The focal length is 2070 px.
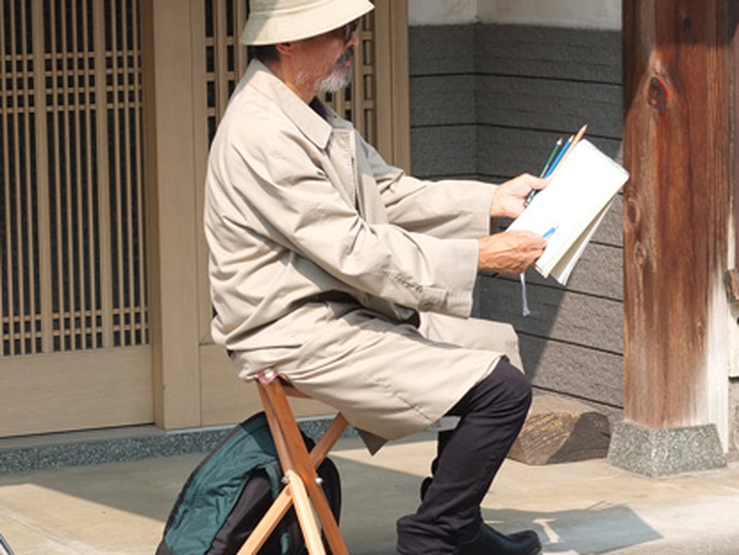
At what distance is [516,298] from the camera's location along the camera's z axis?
7.83 meters

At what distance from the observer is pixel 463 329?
18.7 feet

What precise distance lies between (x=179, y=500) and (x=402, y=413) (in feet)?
2.27

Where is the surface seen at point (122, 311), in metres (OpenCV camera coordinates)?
(-0.89, 0.12, 7.46)

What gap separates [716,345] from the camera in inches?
280

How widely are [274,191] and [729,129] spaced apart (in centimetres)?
230

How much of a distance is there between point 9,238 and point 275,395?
2242 millimetres

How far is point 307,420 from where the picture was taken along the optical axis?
25.2ft

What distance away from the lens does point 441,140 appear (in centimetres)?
785

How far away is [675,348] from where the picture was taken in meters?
7.04

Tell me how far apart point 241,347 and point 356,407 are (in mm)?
337

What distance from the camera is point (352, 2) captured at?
5.34 m

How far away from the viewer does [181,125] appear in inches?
288

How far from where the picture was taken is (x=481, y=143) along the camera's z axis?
791 centimetres

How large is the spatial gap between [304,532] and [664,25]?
241cm

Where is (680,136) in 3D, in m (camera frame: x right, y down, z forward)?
(1.04, -0.47, 6.90)

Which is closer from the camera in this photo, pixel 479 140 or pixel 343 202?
pixel 343 202

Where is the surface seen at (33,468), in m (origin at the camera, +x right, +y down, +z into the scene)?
(-1.16, 0.66, 7.18)

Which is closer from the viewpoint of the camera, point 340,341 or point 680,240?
point 340,341

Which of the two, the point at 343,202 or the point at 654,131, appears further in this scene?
the point at 654,131

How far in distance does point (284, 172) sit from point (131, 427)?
8.11 ft
